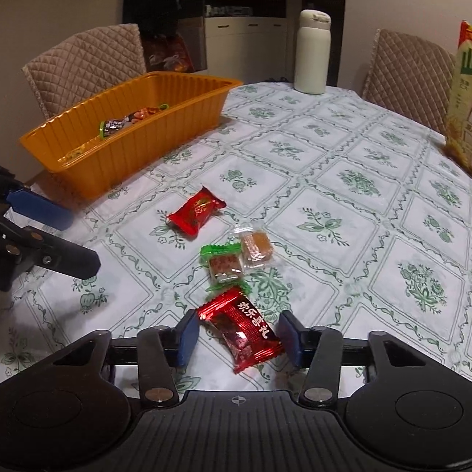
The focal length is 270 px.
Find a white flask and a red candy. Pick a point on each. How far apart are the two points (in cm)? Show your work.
White flask: at (314, 38), depth ≈ 38.5 cm
Red candy: at (252, 341), depth ≈ 15.4 cm
Offset across the image ≈ 47.8 cm
Depth offset = 38.5 − 15.4 = 23.1 cm
Total distance = √(offset across the image² + depth offset²) = √(47.8² + 23.1²) = 53.1 cm
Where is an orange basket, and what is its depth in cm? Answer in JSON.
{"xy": [195, 99], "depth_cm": 27.4}
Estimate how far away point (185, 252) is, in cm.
21.2
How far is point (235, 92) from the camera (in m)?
0.471
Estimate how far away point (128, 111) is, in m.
0.394
